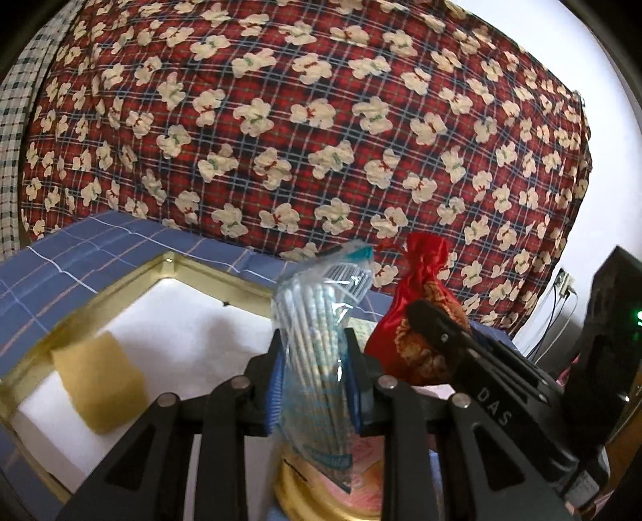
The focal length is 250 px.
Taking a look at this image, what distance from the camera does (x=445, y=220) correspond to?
467 mm

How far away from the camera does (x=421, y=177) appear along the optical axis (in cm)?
42.0

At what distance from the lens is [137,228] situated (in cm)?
39.5

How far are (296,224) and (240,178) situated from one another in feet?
0.447

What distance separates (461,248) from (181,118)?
655 mm

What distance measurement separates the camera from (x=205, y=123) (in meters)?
0.346

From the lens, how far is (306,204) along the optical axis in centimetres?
43.7

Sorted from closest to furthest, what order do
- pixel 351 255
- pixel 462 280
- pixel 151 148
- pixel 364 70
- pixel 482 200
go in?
pixel 351 255 → pixel 364 70 → pixel 151 148 → pixel 482 200 → pixel 462 280

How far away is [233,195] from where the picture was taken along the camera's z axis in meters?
0.419

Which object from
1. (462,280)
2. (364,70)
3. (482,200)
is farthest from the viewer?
(462,280)

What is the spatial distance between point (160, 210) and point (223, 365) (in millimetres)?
406

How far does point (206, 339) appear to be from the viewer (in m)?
0.235

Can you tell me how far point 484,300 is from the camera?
0.565 meters

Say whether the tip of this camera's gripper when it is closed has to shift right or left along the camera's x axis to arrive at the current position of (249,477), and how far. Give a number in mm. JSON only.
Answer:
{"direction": "left", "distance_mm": 46}

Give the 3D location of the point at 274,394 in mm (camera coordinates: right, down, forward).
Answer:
(-14, 42, 77)

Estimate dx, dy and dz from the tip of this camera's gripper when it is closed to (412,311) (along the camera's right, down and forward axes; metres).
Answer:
(0.065, -0.010, 0.021)

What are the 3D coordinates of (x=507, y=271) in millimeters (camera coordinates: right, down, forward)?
(537, -8, 526)

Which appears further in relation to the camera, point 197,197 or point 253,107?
point 197,197

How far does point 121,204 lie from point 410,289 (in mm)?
616

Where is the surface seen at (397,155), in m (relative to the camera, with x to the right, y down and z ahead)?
(0.154, -0.218, 0.395)

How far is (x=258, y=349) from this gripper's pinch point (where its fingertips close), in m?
0.143

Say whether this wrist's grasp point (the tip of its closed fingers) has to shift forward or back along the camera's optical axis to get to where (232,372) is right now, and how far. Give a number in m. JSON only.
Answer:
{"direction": "forward", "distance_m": 0.078}

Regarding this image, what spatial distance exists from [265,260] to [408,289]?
1.128 feet

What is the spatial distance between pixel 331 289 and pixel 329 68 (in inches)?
16.80

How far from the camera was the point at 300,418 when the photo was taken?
3.67 inches

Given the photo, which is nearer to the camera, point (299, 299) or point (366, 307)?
point (299, 299)

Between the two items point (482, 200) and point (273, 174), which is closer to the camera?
point (273, 174)
